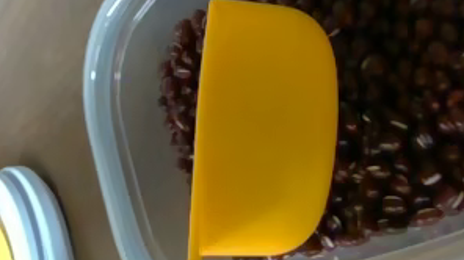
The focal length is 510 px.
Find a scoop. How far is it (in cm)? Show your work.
Pixel: (264, 144)
Endpoints: (257, 255), (274, 5)
Size in pixels = sqrt((274 - 257)^2 + (255 - 5)^2) = 251 px
Real size: about 5.4 cm
Distance = focal length * real size / size in pixels = 510 * 5.4 / 251 = 11.0 cm
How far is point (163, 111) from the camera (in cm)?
19.9
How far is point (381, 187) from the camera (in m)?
0.143
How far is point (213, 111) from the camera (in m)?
0.100
